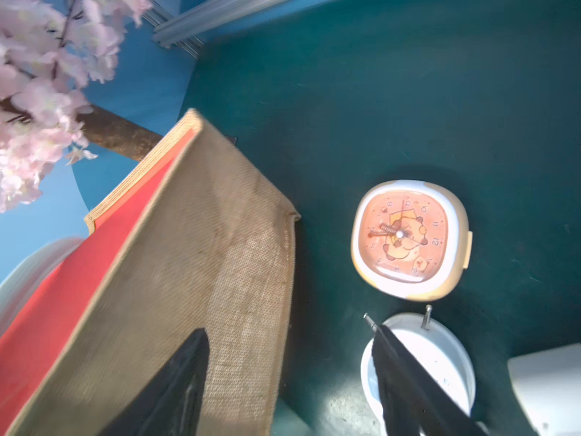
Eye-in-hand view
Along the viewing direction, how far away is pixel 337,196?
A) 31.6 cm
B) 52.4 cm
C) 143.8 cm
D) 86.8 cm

A)

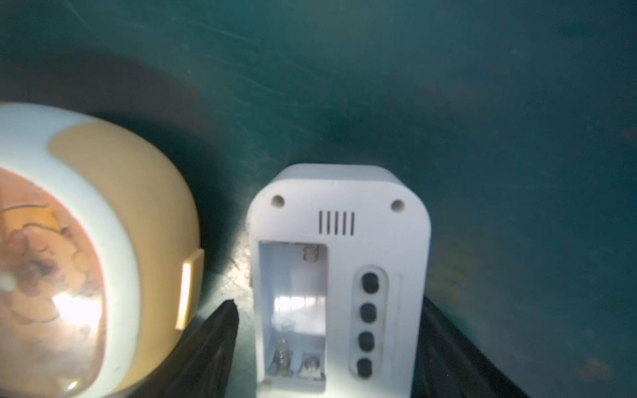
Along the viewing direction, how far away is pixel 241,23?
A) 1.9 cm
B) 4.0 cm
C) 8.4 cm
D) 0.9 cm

C)

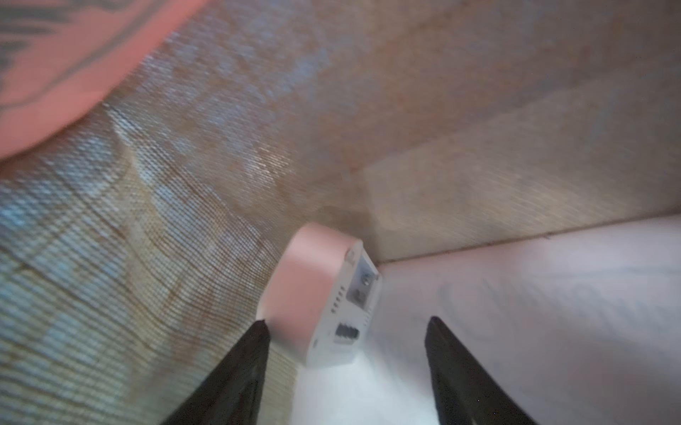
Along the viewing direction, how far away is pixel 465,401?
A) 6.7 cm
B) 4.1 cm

A)

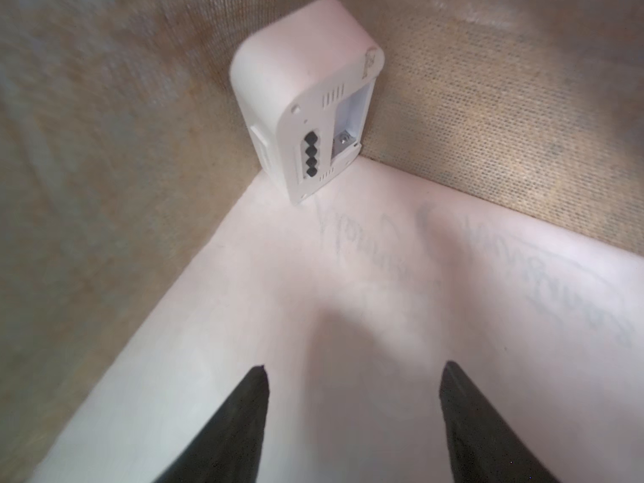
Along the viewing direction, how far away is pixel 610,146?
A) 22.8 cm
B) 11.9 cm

B)

